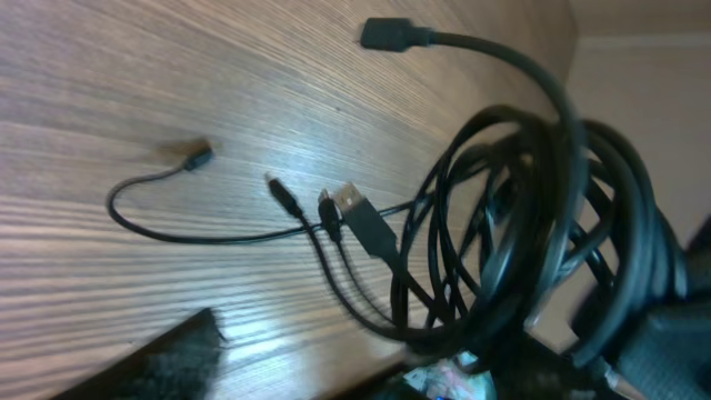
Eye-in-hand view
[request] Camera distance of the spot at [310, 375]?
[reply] 406 millimetres or so.
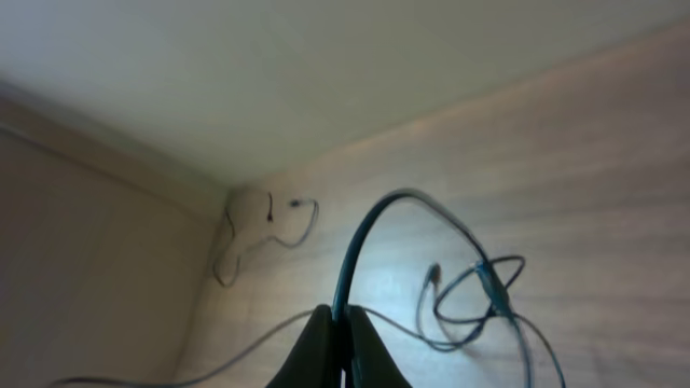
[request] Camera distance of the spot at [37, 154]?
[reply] 746 millimetres or so.
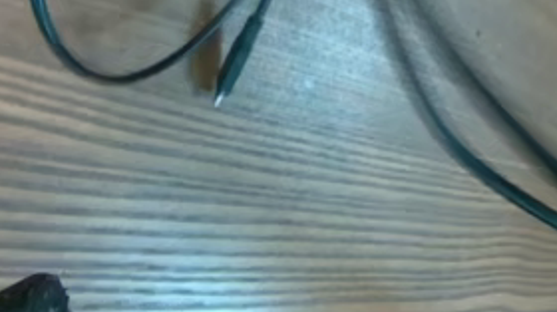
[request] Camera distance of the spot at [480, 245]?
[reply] 444 millimetres or so.
